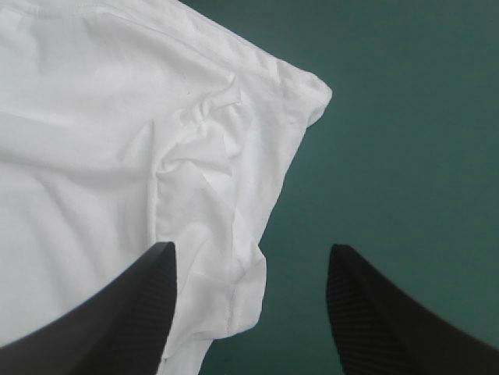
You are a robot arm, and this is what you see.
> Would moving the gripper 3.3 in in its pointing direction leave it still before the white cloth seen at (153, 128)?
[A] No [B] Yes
[B] Yes
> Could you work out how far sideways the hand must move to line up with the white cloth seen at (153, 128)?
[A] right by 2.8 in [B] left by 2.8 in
[B] left by 2.8 in
